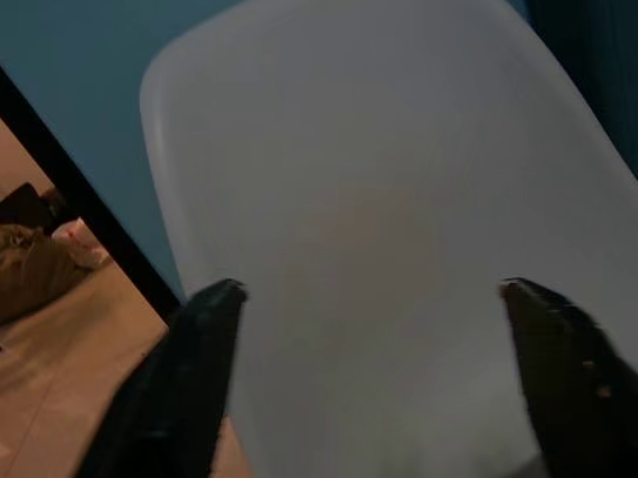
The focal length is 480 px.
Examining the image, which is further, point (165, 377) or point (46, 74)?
point (46, 74)

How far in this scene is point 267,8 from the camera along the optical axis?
1.101 feet

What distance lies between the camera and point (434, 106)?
36.3cm

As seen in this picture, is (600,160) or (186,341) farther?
(600,160)

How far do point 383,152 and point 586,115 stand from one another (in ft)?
0.556

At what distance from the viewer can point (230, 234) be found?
354 mm

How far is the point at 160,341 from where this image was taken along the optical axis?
83mm

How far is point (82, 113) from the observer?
0.366m

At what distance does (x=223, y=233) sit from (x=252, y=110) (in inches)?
3.56

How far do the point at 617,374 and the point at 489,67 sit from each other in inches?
13.45

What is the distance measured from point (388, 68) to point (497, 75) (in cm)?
8.8

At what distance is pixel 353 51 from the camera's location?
348mm

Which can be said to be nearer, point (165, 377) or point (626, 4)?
point (165, 377)

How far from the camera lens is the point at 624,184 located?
0.383m

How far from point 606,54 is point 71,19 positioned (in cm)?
39.2

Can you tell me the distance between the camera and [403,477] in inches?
14.61

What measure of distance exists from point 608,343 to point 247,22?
32.4cm

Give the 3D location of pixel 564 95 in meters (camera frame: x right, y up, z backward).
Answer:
(0.196, 0.114, -0.371)

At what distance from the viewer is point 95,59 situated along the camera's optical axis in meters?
0.353

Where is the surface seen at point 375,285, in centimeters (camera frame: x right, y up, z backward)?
(4.5, -3.8, -38.3)

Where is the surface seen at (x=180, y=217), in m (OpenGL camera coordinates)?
(-0.098, 0.015, -0.342)
